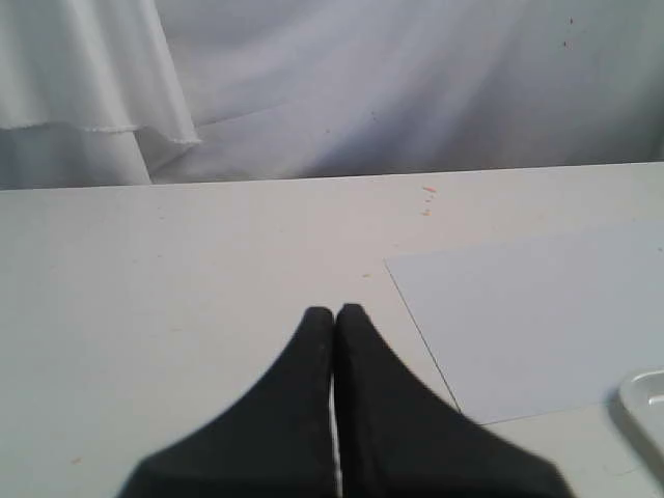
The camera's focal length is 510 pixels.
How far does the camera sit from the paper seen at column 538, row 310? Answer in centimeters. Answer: 43.7 centimeters
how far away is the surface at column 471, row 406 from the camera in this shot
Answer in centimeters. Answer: 35.5 centimeters
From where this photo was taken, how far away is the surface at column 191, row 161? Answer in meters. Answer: 0.874 meters
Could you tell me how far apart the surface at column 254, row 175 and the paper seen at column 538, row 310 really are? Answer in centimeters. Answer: 55.8 centimeters
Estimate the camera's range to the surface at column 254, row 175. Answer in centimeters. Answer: 87.6 centimeters
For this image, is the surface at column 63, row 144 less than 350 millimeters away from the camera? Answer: no
